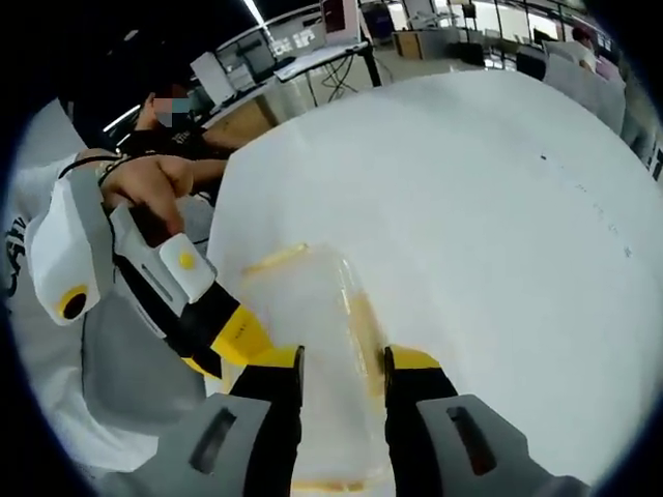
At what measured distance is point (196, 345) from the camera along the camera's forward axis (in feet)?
0.408

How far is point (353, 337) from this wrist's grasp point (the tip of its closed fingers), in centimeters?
6.8

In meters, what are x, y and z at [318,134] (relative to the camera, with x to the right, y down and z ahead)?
(-0.047, -0.260, 0.428)

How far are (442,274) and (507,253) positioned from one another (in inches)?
3.08

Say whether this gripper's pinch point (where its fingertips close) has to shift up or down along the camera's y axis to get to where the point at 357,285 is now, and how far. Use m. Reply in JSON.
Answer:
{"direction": "up", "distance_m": 0.023}

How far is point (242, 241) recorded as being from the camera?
0.316 m

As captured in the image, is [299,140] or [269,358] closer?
[269,358]

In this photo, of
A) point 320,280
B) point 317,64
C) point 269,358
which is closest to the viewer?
point 269,358

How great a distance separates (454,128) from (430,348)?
0.358m

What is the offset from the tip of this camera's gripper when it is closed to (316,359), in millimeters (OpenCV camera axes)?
(-34, 47, 63)

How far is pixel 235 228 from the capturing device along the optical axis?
1.122 ft

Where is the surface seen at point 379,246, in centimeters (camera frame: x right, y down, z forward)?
(4.2, -0.6, 23.4)

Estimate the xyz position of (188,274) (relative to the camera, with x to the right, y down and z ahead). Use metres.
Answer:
(-0.061, 0.009, 0.073)

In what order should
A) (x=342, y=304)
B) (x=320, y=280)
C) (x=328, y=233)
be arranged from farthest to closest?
1. (x=328, y=233)
2. (x=320, y=280)
3. (x=342, y=304)

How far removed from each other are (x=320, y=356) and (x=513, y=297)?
19.4 cm

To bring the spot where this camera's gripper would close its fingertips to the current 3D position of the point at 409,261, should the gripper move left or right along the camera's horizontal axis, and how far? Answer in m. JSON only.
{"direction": "right", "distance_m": 0.059}

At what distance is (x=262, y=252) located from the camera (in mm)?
288

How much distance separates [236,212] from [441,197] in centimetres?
33.9

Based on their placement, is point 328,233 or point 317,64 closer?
point 328,233

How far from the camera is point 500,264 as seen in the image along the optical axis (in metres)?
0.177

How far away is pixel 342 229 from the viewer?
263mm

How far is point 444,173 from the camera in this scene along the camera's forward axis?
0.259 metres

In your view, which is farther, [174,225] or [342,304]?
[342,304]

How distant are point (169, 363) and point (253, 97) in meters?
1.987

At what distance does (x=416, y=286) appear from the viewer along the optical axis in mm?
198

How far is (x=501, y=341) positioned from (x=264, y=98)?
7.209 feet

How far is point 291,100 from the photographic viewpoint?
1768 mm
